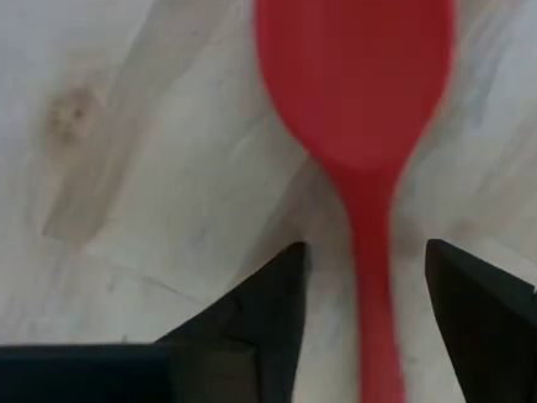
What vertical offset, in the gripper frame, lies between the red spoon and the gripper's approach axis (mm)? Use signs: + is down.
-60
For alignment with the red spoon, what lateral step should the arm take (mm)? Positive means left.
+3
